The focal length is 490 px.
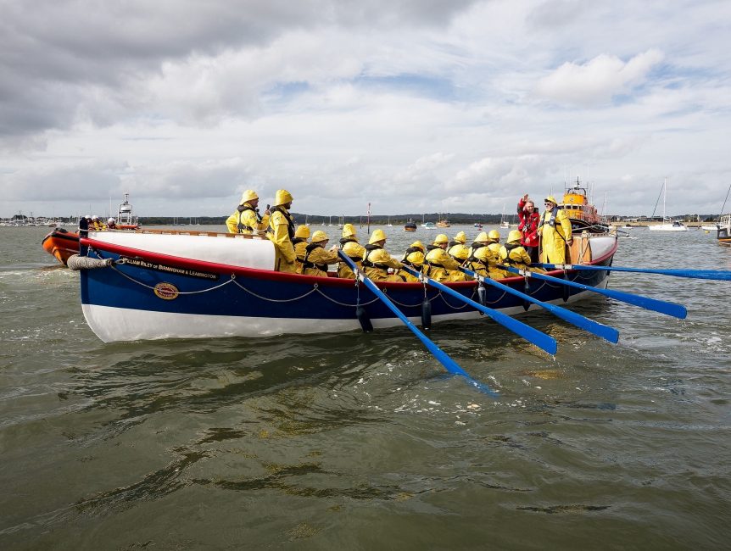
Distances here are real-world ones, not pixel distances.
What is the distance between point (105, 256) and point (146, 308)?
99cm

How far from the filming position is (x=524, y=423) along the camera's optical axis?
5.36 m

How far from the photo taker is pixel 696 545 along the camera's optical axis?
3.35 metres

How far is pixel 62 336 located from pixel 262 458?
644 centimetres

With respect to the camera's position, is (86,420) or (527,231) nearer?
(86,420)

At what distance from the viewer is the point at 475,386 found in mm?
6445

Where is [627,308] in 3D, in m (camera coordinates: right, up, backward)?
(7.15, -0.92, -13.26)

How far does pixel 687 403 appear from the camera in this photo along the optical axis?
5.95m

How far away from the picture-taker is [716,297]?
1432 cm

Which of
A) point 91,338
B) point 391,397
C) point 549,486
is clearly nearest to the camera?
point 549,486

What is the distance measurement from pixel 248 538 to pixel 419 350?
5371mm

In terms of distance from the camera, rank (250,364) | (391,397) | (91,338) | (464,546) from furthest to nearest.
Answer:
1. (91,338)
2. (250,364)
3. (391,397)
4. (464,546)

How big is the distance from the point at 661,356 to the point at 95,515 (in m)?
8.34

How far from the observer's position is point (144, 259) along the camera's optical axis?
24.0ft

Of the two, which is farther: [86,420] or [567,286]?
[567,286]

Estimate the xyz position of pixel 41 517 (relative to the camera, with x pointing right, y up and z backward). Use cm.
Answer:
(-236, -177, -354)

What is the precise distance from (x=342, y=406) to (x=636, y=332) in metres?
7.30

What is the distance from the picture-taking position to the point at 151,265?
7371mm

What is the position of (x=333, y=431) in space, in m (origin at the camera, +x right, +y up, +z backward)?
(-0.33, -1.63, -5.08)

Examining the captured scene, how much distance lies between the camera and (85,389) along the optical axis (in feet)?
20.3

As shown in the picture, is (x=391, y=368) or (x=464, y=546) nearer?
(x=464, y=546)

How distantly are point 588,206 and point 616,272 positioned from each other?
20.6 m

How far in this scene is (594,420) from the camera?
17.9 feet
